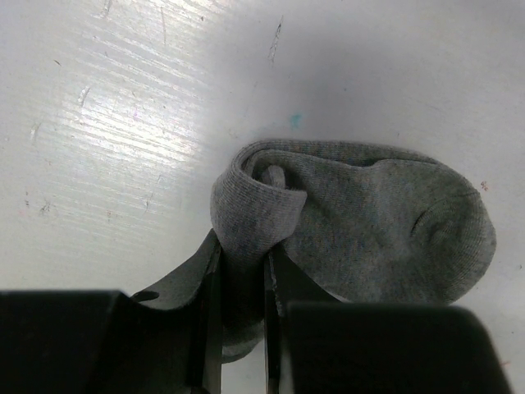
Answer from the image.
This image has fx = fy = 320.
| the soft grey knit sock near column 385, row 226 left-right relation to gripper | Right. |
